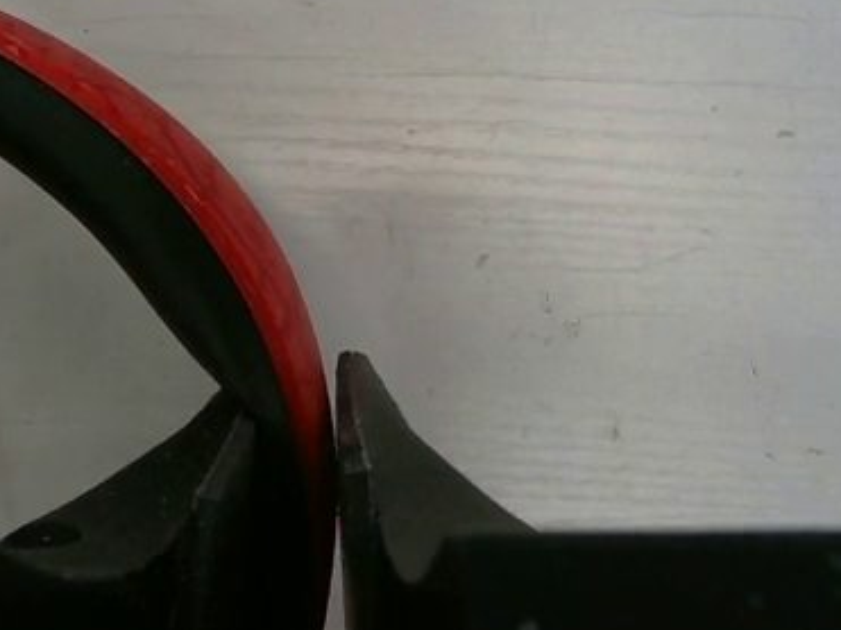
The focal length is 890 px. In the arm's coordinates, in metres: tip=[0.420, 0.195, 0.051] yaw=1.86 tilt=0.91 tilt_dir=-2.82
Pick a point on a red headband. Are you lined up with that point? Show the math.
Red headband: at (75, 96)
Spot straight below the gripper: (307, 377)
Error right in the image ≈ -0.024 m
Error up in the image ≈ 0.037 m
Image right, in the arm's axes = (cos(yaw), sin(yaw)) = (cos(1.86), sin(1.86)) = (-0.285, 0.958)
Image up, in the arm's axes = (-sin(yaw), cos(yaw)) = (-0.958, -0.285)
Move = error right * image right + error up * image up = -0.024 * (-0.285, 0.958) + 0.037 * (-0.958, -0.285) = (-0.029, -0.034) m
Goal = tip + move = (0.420, 0.195) + (-0.029, -0.034) = (0.391, 0.161) m
Distance to move = sqrt((-0.029)^2 + (-0.034)^2) = 0.045 m
Lined up (within 0.02 m)? 0.045 >= 0.02, so no
